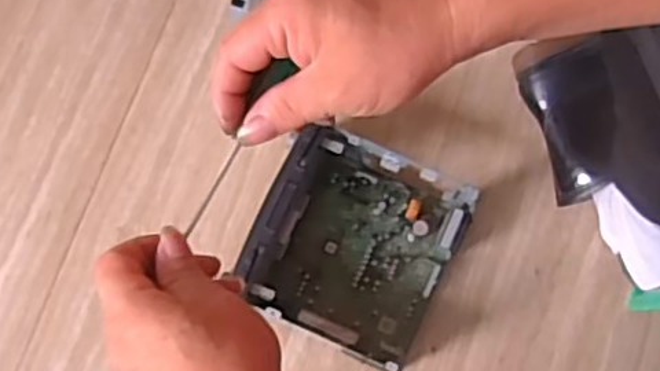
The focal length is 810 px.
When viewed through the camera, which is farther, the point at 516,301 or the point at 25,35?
the point at 25,35

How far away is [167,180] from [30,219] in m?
0.15

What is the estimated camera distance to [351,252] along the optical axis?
0.80 m

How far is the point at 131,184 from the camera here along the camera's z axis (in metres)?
0.85

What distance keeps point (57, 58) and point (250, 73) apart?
55.1cm

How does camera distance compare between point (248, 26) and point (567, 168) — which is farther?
point (567, 168)

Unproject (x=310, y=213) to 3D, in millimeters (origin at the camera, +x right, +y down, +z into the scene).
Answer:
(-20, 28, 822)

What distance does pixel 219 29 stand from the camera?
0.90 metres

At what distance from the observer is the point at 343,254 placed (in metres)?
0.80

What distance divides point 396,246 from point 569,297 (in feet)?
0.59

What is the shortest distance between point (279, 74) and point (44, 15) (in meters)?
0.58

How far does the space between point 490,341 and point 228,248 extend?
0.903 feet

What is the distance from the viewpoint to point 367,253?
802mm

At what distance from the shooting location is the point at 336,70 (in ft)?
1.27

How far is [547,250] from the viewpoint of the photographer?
81.8 cm

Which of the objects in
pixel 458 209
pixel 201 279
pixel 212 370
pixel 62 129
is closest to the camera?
pixel 212 370

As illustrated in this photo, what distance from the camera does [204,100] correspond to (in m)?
0.87

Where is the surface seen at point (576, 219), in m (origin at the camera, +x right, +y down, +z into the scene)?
(0.252, 0.034, 0.824)

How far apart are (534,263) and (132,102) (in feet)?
1.49

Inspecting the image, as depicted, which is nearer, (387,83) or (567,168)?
(387,83)

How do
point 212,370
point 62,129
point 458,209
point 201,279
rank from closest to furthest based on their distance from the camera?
point 212,370, point 201,279, point 458,209, point 62,129

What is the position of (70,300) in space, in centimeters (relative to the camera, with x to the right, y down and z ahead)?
(-26.0, 11.5, 82.4)

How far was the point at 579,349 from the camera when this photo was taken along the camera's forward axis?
2.595 feet
